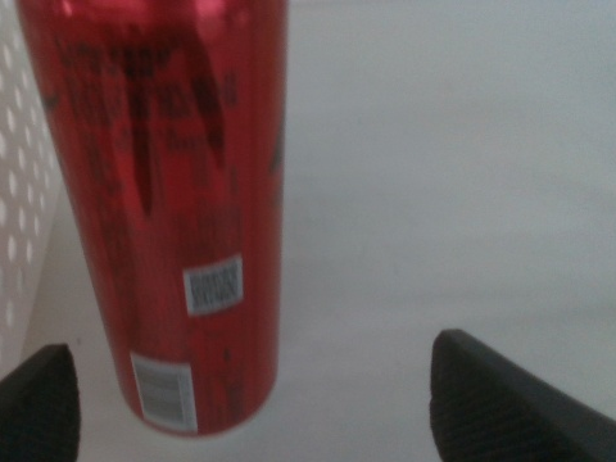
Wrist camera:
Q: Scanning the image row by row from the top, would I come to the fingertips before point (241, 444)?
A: Yes.
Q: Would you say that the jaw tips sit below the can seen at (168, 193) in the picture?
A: Yes.
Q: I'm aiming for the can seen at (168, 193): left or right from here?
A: The answer is left.
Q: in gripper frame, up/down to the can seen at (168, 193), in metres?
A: Offset is 0.033m up.
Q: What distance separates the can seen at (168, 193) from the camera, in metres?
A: That's 0.129m.
